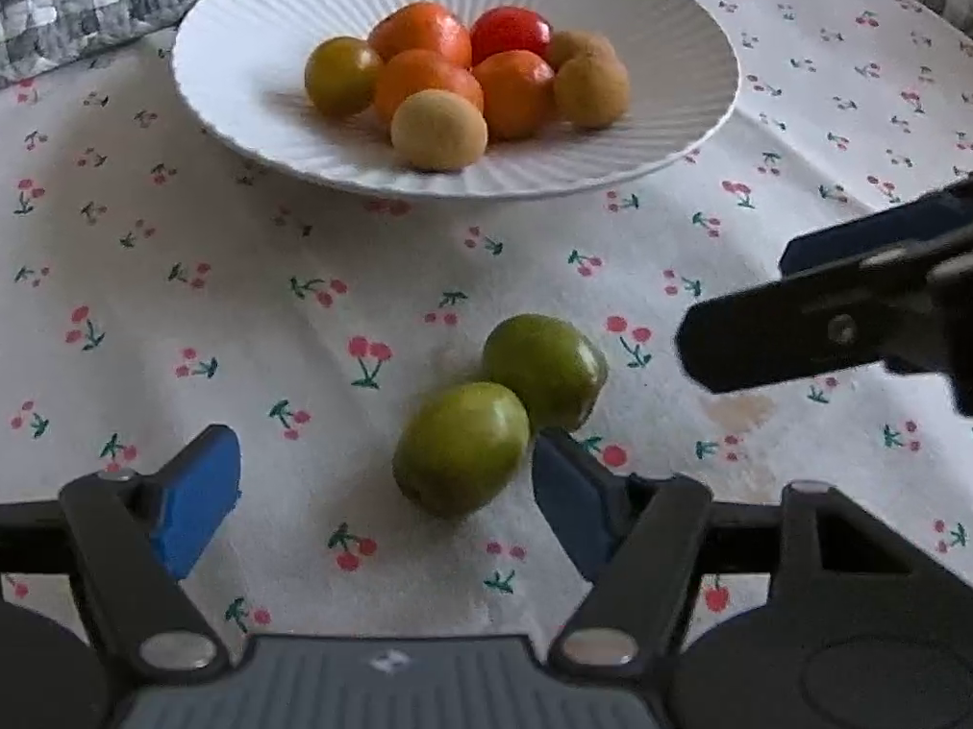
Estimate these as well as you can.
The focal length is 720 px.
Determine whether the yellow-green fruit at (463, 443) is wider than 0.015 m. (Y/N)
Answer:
Y
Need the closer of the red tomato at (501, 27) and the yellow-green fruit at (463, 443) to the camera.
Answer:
yellow-green fruit
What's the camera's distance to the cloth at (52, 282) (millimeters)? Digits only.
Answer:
223
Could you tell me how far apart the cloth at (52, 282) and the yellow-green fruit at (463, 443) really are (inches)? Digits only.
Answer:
5.9
